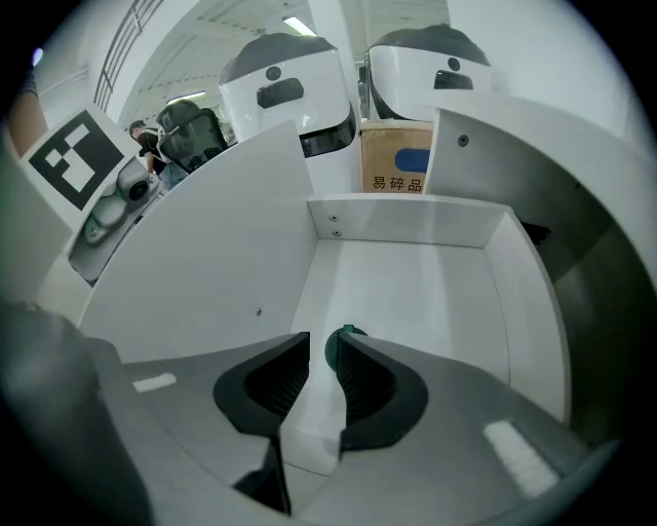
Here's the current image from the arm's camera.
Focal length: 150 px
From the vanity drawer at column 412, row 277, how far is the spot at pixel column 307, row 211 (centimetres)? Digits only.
17.8
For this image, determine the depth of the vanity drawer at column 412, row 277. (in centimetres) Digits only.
20.0
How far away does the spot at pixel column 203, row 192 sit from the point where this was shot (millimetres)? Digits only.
73
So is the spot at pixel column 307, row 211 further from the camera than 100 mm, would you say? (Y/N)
Y.
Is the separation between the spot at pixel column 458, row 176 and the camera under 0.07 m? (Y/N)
N.
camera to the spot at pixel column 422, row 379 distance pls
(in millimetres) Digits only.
46
